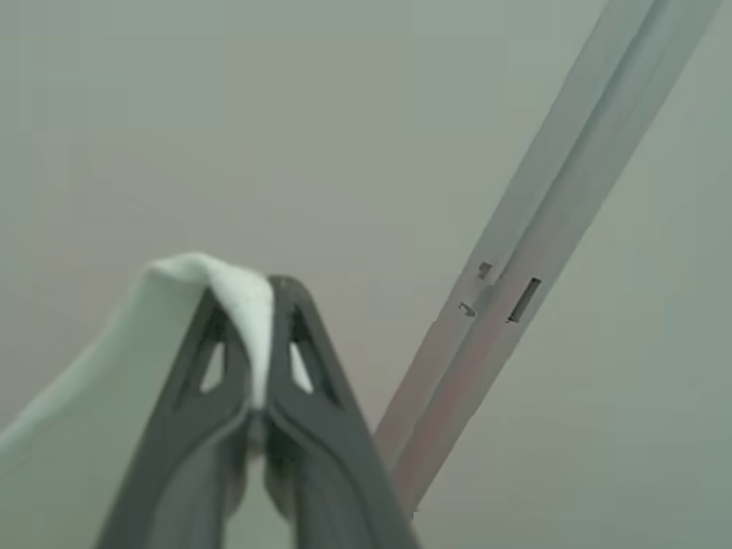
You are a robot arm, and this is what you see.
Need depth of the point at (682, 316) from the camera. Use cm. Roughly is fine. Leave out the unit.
56
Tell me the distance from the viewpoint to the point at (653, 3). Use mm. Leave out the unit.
448
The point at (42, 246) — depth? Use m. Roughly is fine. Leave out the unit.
0.38
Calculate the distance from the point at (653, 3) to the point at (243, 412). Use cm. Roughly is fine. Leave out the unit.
44
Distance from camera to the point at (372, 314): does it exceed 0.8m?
Nope
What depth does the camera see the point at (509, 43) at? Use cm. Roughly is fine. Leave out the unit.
43
